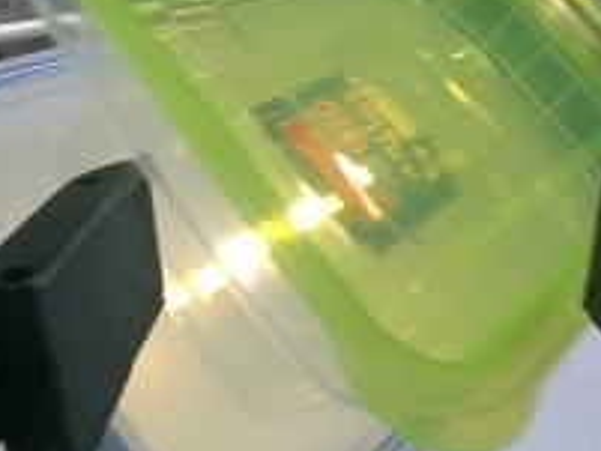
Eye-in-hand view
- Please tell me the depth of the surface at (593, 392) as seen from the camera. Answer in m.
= 0.557
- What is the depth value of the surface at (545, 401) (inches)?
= 20.8
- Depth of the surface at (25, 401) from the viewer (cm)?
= 7.8
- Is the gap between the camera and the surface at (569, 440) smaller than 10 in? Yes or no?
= no
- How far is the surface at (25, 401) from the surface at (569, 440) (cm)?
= 52.9
